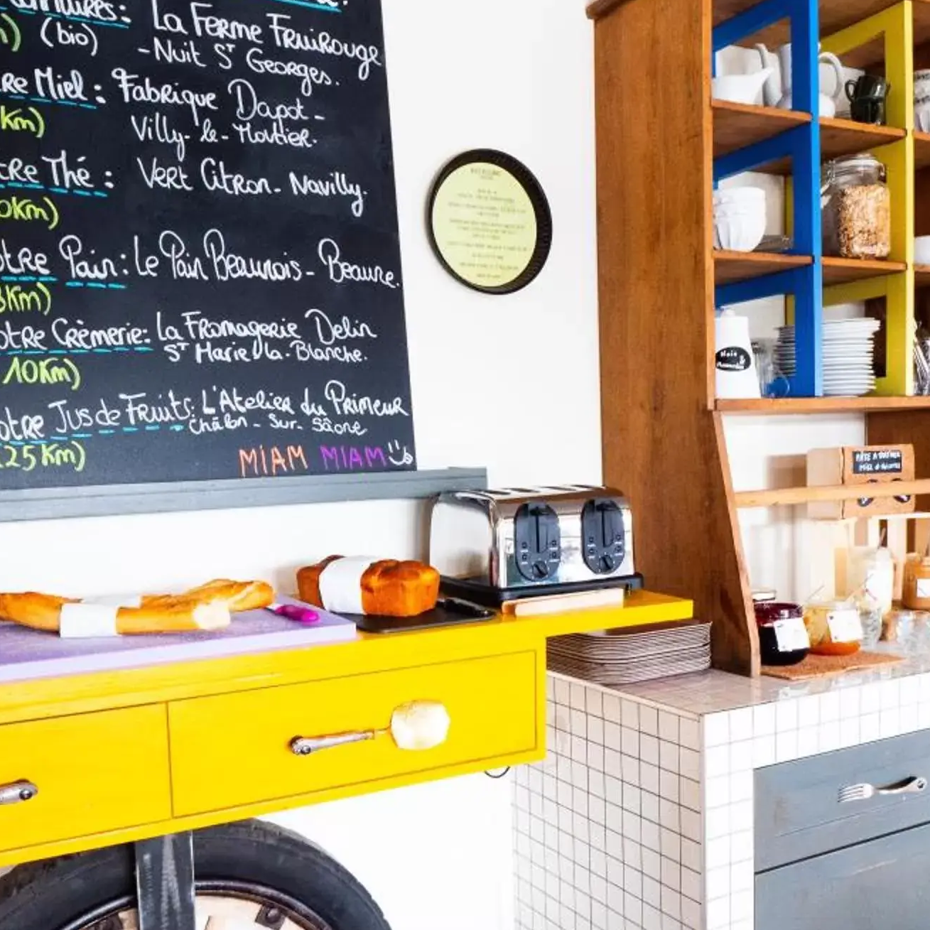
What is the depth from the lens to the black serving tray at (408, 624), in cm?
163.5
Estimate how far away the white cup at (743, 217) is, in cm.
202.7
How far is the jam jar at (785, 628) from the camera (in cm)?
196.6
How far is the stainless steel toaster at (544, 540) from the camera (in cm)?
175.0
